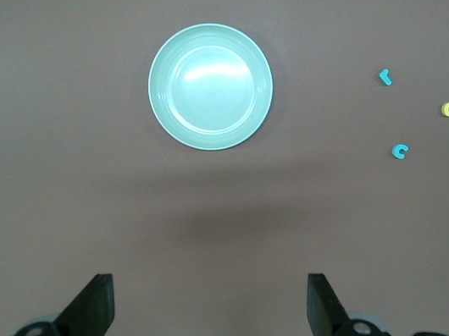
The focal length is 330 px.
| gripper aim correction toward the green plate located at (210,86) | 26 millimeters left, 144 millimeters up |
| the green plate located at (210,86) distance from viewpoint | 539 millimeters |
